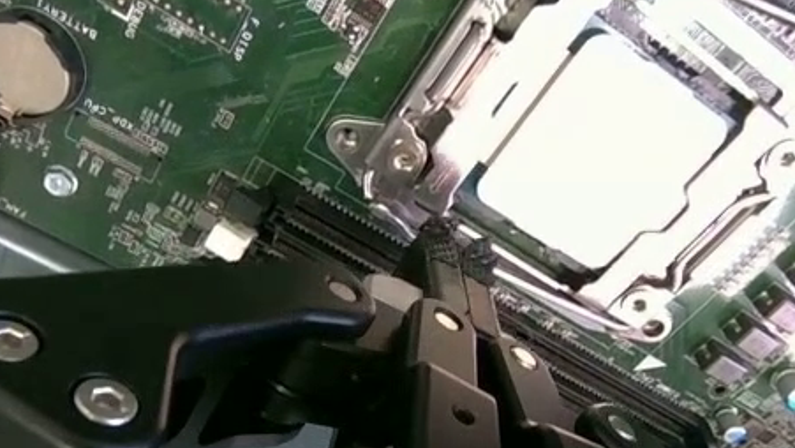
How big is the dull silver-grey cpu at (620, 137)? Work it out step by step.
Real size ~ 4.3 cm
Edge pixels: (545, 241), (667, 74)
Size in the image = sqrt((667 - 545)**2 + (241 - 74)**2) = 207 px
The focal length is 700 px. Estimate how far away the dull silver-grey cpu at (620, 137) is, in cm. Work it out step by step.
Distance = focal length * real size / size in the image = 700 * 4.3 / 207 = 14.5 cm
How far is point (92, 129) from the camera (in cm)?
15.8
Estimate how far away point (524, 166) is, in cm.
15.2
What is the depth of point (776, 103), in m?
0.148
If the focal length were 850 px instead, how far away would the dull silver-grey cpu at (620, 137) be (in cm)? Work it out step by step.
Distance = focal length * real size / size in the image = 850 * 4.3 / 207 = 17.7 cm
